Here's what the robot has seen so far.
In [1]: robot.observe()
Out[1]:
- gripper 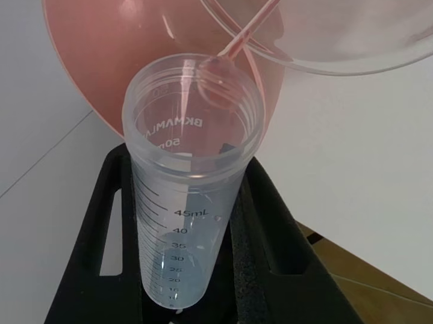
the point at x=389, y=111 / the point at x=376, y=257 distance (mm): 160
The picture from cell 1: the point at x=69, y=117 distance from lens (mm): 394
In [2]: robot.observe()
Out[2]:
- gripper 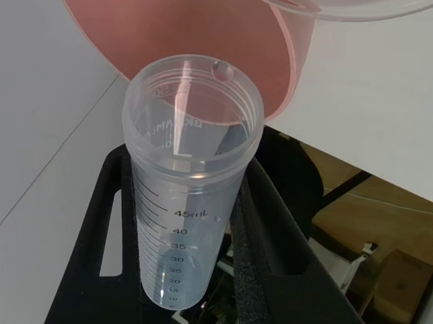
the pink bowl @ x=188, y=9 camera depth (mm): 266
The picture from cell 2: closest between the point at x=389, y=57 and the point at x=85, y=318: point at x=85, y=318
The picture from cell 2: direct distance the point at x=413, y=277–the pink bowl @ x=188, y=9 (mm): 1964
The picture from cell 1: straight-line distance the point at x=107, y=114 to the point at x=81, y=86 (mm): 27
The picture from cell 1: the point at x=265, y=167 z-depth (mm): 345
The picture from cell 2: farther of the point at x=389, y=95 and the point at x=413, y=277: point at x=413, y=277
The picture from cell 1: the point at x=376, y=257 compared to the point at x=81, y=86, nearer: point at x=81, y=86
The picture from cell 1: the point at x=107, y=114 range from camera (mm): 272
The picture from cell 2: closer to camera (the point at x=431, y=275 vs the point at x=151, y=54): point at x=151, y=54
